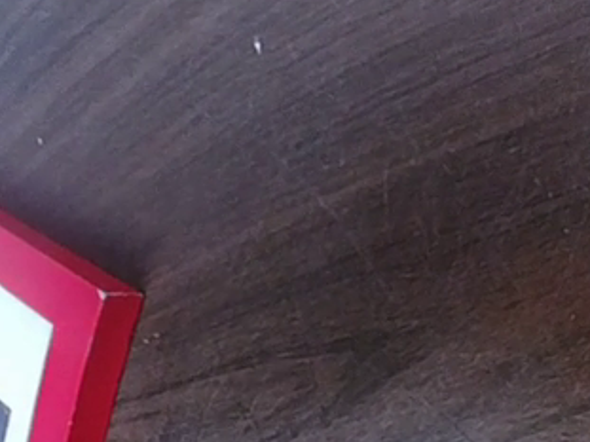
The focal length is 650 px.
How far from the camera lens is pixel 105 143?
0.773 feet

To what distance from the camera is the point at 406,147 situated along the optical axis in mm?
181

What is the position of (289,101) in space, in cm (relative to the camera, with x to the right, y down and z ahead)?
(-0.2, -3.7, 20.1)

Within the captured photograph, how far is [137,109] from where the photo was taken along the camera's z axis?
0.756 ft

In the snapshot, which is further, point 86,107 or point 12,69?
point 12,69

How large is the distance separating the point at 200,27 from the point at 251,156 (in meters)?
0.055

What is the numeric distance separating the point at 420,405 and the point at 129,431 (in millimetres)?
107

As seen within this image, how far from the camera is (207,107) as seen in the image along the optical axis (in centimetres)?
21.5

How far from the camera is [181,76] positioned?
22.3 centimetres

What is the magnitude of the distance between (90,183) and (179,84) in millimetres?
51

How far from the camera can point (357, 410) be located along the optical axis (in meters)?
0.177

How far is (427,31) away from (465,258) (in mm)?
68

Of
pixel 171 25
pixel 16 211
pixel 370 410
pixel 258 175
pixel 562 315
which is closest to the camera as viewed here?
pixel 562 315

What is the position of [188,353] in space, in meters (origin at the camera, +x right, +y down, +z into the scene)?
(-0.035, 0.043, 0.206)

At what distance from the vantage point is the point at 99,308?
7.91 inches

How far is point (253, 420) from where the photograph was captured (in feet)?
0.632

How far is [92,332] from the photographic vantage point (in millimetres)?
201

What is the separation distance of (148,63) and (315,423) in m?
0.141

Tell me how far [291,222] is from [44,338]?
0.101m

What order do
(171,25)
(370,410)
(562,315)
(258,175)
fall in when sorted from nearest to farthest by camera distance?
(562,315) → (370,410) → (258,175) → (171,25)

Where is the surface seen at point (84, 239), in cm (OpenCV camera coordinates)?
(-7.9, 0.6, 23.4)

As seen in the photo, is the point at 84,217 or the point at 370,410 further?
the point at 84,217
